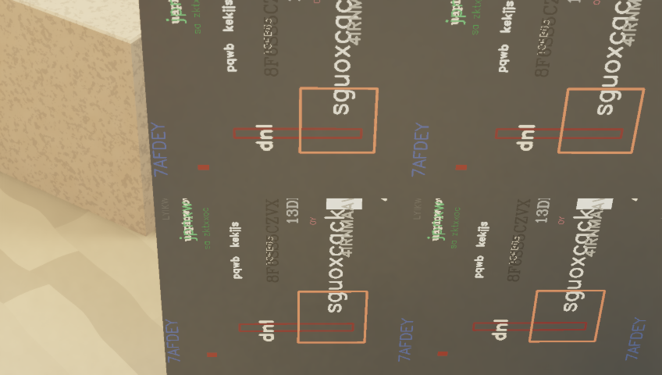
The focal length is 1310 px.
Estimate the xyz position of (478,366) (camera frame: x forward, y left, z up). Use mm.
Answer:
(359, -41, -49)

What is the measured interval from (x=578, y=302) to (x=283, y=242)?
0.08 metres

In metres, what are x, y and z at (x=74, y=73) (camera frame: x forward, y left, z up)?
(0.481, 0.094, 0.042)

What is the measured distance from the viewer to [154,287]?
19.13 inches

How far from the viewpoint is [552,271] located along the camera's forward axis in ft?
1.11

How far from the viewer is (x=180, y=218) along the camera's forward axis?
0.33 metres

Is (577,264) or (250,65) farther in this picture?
(577,264)

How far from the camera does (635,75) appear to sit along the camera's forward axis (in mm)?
304

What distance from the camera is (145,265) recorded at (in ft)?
1.63

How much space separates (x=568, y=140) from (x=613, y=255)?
40 millimetres

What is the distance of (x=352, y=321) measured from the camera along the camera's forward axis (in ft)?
1.14

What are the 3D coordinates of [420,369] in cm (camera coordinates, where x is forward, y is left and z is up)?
(35.9, -2.5, -5.0)

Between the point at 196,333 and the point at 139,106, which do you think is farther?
the point at 139,106

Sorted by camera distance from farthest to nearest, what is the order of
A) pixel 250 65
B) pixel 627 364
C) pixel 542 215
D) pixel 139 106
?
pixel 139 106 → pixel 627 364 → pixel 542 215 → pixel 250 65

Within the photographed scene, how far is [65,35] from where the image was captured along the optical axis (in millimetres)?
473

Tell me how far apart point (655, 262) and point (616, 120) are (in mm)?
47

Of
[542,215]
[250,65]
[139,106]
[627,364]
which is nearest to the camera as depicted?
[250,65]

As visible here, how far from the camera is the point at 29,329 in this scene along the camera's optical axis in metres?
0.47

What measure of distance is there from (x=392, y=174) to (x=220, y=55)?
0.05 m

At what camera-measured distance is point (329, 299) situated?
34.3 centimetres

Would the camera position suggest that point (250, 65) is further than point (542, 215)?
No

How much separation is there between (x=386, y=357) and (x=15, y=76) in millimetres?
219
